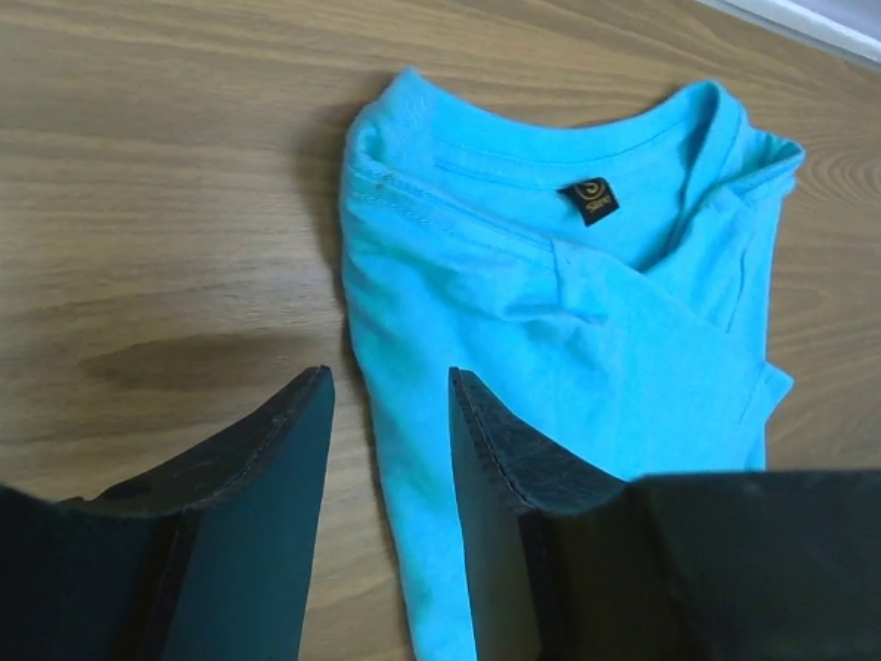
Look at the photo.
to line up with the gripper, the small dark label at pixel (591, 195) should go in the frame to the left.
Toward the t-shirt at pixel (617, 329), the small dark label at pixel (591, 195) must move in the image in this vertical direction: down.
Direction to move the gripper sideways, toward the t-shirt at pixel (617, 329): right.
